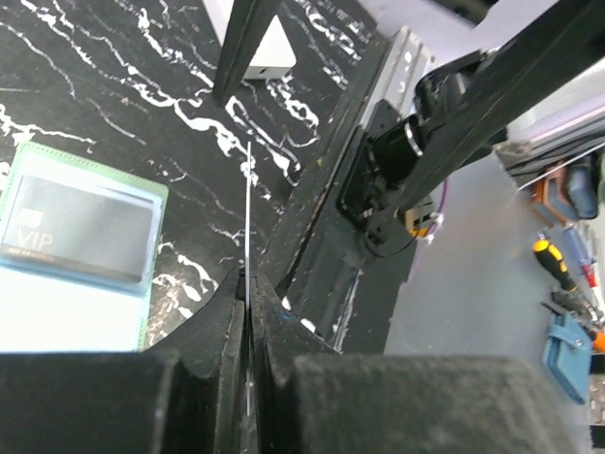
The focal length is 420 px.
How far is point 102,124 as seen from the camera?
0.979ft

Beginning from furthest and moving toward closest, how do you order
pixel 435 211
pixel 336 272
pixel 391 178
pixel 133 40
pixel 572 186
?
pixel 572 186
pixel 435 211
pixel 391 178
pixel 336 272
pixel 133 40

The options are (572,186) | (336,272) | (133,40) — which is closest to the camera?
(133,40)

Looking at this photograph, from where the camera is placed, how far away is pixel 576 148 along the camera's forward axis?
0.685 m

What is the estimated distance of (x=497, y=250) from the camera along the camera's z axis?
0.617 metres

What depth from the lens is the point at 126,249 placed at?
0.267 meters

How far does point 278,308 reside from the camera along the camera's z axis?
0.103m

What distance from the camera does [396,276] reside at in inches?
17.90

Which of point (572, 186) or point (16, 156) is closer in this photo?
point (16, 156)

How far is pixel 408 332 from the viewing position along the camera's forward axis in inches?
17.29

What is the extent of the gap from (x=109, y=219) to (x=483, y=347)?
445 millimetres

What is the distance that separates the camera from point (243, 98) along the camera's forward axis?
0.403 m

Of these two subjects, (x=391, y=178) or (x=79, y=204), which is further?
(x=391, y=178)

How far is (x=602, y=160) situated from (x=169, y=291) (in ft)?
2.195

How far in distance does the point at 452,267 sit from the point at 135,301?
392 mm

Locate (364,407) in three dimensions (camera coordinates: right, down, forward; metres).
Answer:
(0.004, 0.013, 0.031)

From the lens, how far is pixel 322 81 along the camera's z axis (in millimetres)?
493

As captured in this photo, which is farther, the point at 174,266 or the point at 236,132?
the point at 236,132

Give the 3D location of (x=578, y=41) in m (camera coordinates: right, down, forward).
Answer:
(0.082, -0.056, 0.135)

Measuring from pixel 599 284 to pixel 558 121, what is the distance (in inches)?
12.15

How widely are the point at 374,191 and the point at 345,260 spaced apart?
0.093 meters

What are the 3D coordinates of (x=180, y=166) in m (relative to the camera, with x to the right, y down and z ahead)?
(-0.099, -0.049, 0.331)

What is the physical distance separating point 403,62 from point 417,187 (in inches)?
20.63
